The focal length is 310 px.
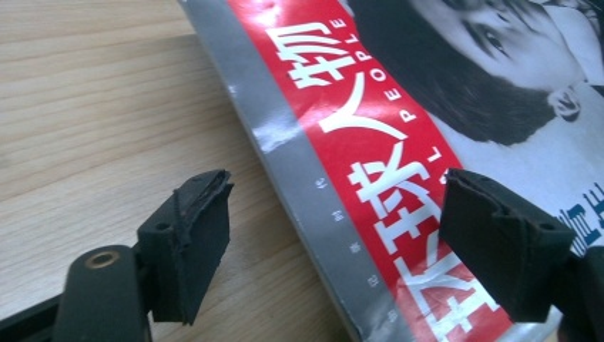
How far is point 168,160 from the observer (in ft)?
0.459

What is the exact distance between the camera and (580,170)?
14.7 cm

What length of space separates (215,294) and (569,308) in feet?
0.358

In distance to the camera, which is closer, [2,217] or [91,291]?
[91,291]

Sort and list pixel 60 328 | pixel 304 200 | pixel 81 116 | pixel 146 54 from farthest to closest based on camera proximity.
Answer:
1. pixel 146 54
2. pixel 81 116
3. pixel 304 200
4. pixel 60 328

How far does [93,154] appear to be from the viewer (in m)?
0.131

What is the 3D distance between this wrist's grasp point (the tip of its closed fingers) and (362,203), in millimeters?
21

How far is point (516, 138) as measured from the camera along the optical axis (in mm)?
143

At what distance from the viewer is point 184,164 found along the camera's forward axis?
14.1cm

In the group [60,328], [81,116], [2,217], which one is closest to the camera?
[60,328]

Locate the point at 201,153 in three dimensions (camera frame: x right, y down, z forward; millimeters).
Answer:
(-48, -9, 146)

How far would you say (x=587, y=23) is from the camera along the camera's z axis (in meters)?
0.201

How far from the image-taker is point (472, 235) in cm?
8.3

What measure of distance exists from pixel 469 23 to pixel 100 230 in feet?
0.665

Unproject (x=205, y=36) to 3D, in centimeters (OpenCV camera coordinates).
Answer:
(-3.2, -4.5, 10.3)

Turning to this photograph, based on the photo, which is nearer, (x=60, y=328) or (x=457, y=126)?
(x=60, y=328)

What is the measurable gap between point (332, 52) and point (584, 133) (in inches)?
5.54

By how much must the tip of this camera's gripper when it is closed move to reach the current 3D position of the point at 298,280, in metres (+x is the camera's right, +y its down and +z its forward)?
(-0.011, 0.040, 0.021)

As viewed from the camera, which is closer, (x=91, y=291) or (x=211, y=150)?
(x=91, y=291)

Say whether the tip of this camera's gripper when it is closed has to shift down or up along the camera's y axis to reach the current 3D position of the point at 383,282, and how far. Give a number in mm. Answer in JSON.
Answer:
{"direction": "down", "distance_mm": 24}

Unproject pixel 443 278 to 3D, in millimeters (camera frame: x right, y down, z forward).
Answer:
(43, 33, 94)

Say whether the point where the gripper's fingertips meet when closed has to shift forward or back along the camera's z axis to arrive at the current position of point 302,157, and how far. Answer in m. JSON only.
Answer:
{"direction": "back", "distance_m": 0.019}

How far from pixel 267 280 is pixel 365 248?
0.058m

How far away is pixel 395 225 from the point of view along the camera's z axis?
9.5 cm

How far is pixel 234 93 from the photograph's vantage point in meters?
0.097

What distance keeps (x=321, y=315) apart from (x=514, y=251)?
0.284ft

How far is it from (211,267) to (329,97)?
0.214 feet
